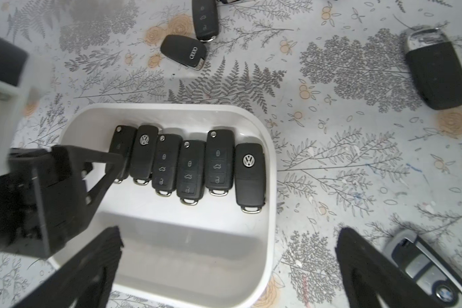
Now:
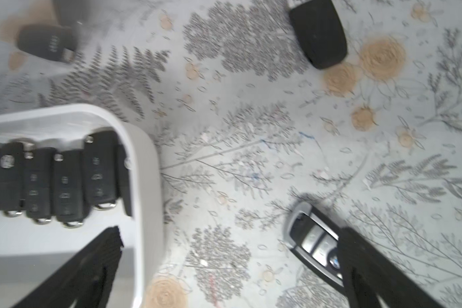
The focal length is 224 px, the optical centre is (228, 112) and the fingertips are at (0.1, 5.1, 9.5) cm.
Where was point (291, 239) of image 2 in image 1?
[393, 261]
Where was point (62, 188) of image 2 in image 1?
[186, 170]
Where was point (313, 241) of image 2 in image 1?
[418, 268]
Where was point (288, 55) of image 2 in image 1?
[401, 91]
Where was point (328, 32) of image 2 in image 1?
[449, 76]
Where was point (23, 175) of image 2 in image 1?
[155, 153]
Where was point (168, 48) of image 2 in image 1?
[285, 69]
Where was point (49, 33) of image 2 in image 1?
[191, 44]
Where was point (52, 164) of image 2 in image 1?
[180, 149]
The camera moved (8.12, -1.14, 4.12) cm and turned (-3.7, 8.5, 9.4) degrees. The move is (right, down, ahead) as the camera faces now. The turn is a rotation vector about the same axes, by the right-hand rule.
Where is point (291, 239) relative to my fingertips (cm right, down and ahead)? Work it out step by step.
In image 1: (393, 261)
Lens distortion: small
Corrected for the turn = (393, 261) rotated by (3.7, -8.5, -9.4) degrees = (360, 206)
Disparity in x = 360 − 291 = 69 px
Pixels from centre = 360 − 228 = 132 px
Depth = (focal length × move right − pixels from centre × move ahead) ÷ disparity = (224 × 8.12 − 132 × 4.12) ÷ 69 = (1818.88 − 543.84) ÷ 69 = 1275.04 ÷ 69 = 18.5 cm
Right of the camera ≈ 5.2 cm
Down from the camera ≈ 9.7 cm
Offset = (right, down, depth) − fingertips = (5.2, 9.7, 18.5) − (0.1, 5.1, 9.5) = (5.1, 4.6, 9.0) cm
Between the fingers? no
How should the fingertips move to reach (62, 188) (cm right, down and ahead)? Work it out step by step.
In image 1: (186, 170)
Lens distortion: small
Corrected for the turn = (186, 170) rotated by (3.7, -8.5, -9.4) degrees = (161, 166)
Disparity in x = 161 − 62 = 99 px
Pixels from centre = 161 − 228 = -67 px
Depth = (focal length × move right − pixels from centre × move ahead) ÷ disparity = (224 × 8.12 − (-67) × 4.12) ÷ 99 = (1818.88 − (-276.04)) ÷ 99 = 2094.92 ÷ 99 = 21.2 cm
Right of the camera ≈ -15.7 cm
Down from the camera ≈ 6.7 cm
Offset = (right, down, depth) − fingertips = (-15.7, 6.7, 21.2) − (0.1, 5.1, 9.5) = (-15.8, 1.6, 11.7) cm
Between the fingers? no
